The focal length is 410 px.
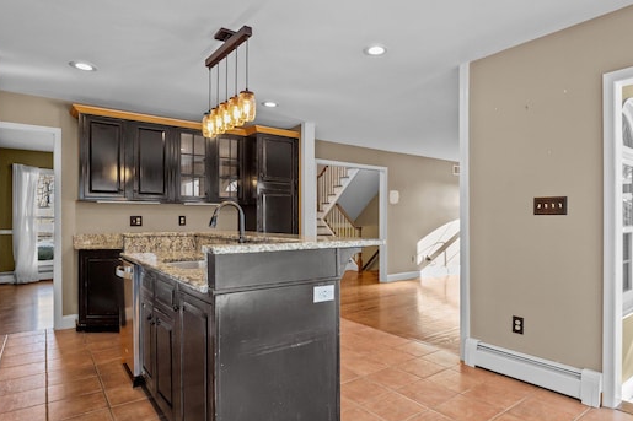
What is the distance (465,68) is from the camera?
330 centimetres

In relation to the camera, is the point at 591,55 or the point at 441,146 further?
the point at 441,146

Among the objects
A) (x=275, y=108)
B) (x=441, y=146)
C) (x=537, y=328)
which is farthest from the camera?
(x=441, y=146)

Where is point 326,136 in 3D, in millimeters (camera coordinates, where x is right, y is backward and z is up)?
(163, -6343, 1138)

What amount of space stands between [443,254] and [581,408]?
6088mm

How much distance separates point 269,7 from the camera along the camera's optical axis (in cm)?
255

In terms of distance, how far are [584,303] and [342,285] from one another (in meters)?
4.71

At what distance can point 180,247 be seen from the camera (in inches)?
185

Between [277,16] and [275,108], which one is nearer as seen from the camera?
[277,16]

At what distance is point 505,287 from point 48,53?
155 inches

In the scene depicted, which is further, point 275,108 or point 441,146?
point 441,146

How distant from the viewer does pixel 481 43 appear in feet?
9.67

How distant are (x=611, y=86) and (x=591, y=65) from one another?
7.8 inches

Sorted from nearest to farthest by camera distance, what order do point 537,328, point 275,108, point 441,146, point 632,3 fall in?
point 632,3 → point 537,328 → point 275,108 → point 441,146

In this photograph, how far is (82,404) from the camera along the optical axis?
8.66 ft

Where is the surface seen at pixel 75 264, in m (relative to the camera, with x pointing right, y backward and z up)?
(-2.63, -4.59, -0.60)

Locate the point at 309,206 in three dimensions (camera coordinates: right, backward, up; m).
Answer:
(-0.09, -5.59, 0.05)

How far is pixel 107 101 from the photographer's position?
4557 mm

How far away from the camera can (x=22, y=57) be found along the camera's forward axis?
3.40 m

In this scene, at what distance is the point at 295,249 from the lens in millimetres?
1858

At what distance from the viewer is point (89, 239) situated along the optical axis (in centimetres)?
459

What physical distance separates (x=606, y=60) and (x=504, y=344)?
6.72 feet

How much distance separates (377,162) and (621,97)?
4.85 m
